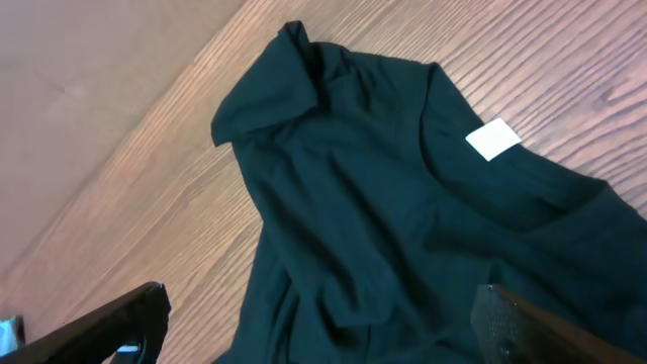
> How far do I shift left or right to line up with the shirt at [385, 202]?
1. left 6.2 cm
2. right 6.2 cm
2
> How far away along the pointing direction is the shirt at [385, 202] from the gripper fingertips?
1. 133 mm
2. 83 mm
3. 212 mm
3
